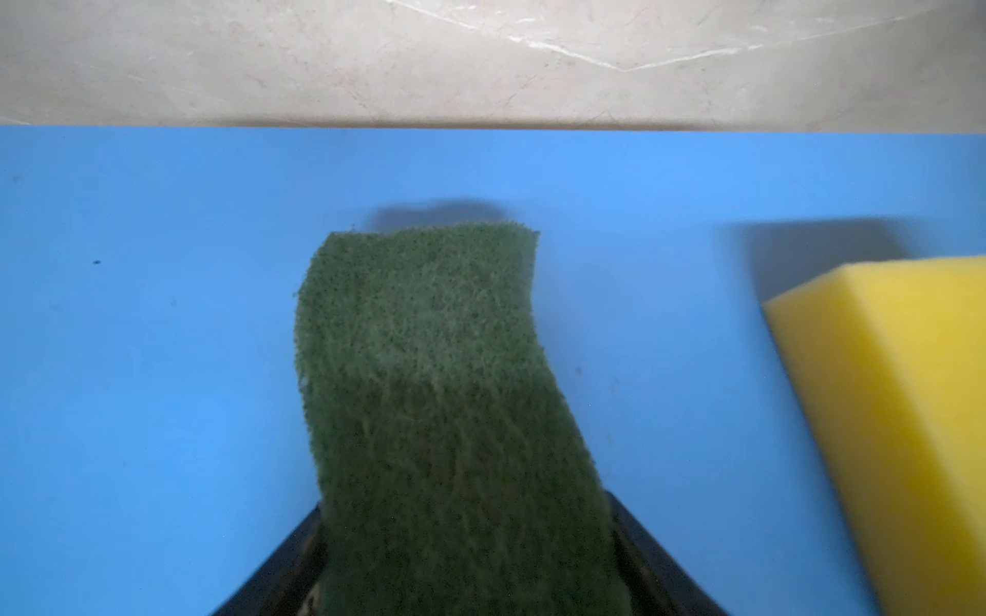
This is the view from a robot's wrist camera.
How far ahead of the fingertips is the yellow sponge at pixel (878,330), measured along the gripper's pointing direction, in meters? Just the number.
0.019
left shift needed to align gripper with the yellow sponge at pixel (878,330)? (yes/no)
No
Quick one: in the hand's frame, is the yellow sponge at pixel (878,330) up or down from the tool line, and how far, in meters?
up 0.040
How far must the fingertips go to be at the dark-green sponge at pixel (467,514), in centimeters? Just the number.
1.7
